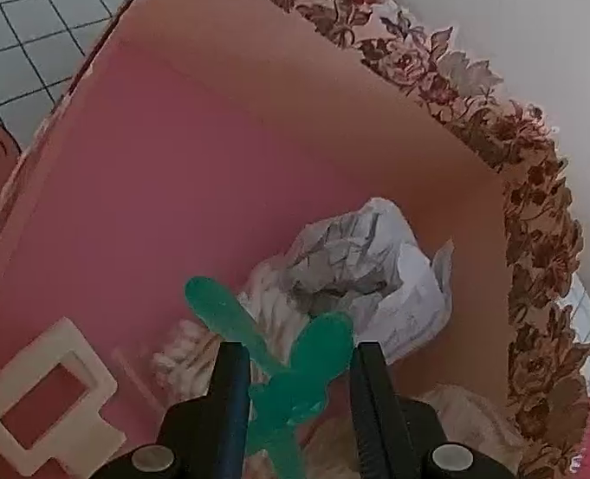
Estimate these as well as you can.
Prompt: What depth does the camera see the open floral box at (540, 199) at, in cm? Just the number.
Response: 26.4

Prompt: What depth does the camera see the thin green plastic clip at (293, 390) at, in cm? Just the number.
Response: 12.5

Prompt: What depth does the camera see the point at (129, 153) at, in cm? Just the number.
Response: 24.0

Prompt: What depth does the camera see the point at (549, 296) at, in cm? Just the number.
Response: 23.6

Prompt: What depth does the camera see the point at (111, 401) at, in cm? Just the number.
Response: 19.6

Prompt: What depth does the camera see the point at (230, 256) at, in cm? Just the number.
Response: 25.3

